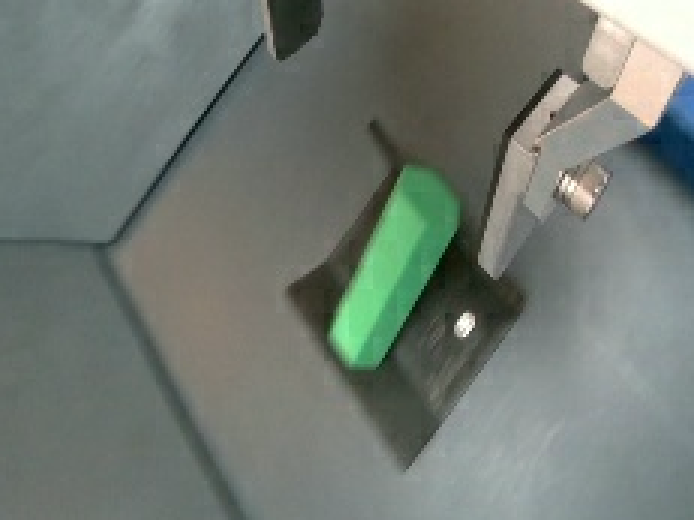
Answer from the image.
| the green bar at (419, 220) width, estimated | 1.5 inches. |
| depth to the green bar at (419, 220) | 9.9 inches. |
